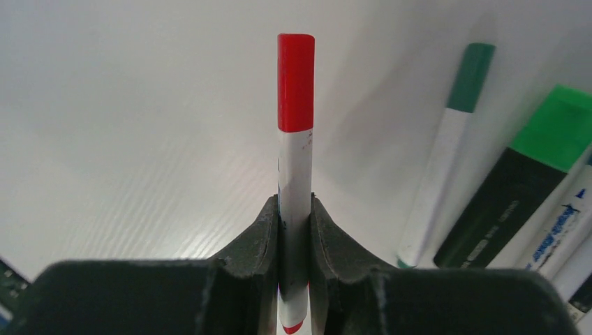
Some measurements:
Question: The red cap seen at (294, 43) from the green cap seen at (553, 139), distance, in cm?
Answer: Approximately 12.3cm

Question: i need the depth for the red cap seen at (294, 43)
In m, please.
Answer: Approximately 0.092m

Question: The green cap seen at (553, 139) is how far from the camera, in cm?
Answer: Approximately 13.1cm

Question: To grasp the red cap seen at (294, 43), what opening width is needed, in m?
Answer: Approximately 0.011m

